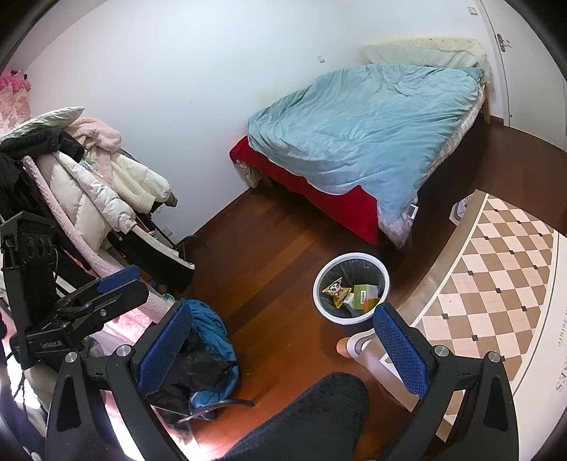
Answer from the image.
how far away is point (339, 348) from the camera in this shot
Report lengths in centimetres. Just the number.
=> 46.2
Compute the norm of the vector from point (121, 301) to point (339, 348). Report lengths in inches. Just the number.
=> 18.8
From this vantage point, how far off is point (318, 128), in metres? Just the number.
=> 0.952
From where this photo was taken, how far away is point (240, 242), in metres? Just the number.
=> 1.573
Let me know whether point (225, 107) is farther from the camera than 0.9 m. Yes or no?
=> Yes
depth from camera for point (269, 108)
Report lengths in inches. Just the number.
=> 65.4
